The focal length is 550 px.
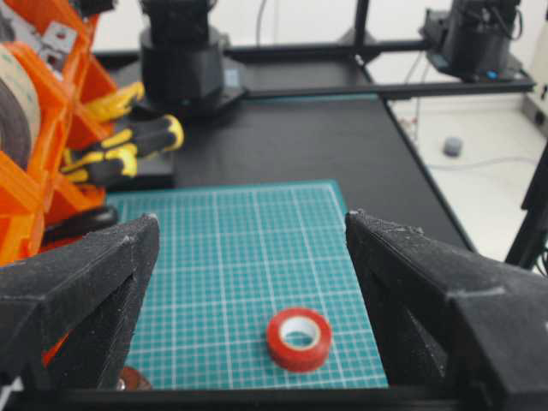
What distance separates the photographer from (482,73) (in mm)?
908

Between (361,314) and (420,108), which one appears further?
(420,108)

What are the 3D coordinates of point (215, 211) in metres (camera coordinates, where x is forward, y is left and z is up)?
(0.667, 0.059, -0.012)

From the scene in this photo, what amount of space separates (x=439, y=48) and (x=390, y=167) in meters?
0.349

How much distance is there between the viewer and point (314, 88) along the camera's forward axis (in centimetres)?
87.9

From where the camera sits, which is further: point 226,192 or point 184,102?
point 184,102

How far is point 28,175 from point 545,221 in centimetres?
42.8

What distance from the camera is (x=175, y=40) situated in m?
0.818

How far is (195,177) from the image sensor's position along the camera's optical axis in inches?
28.31

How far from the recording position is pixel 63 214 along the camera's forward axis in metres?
0.397

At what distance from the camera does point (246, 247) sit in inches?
24.45

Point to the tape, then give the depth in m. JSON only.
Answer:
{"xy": [299, 340], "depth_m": 0.521}

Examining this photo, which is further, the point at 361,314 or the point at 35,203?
the point at 361,314

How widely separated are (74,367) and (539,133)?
234.3 cm

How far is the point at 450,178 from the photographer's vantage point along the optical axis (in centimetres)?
190.5

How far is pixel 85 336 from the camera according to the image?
13.0cm

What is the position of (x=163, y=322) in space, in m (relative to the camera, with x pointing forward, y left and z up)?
(0.536, 0.098, -0.118)

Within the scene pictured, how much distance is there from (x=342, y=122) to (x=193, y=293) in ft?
1.289
